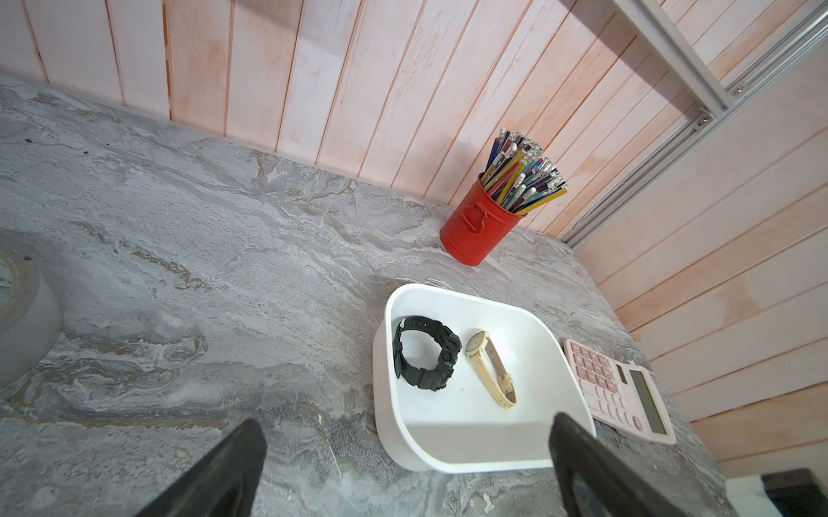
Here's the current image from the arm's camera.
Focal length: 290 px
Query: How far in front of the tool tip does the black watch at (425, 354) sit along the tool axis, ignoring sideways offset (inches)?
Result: That'd be 7.6 inches.
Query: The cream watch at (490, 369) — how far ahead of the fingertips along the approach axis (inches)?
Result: Close to 8.2 inches.
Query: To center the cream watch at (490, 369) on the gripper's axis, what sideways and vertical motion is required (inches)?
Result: Move 4.1 inches to the right and 7.4 inches down.
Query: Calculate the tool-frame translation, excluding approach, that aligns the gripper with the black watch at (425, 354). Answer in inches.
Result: To center the black watch at (425, 354) on the tool axis, the gripper moves 0.9 inches to the right and 5.9 inches down.
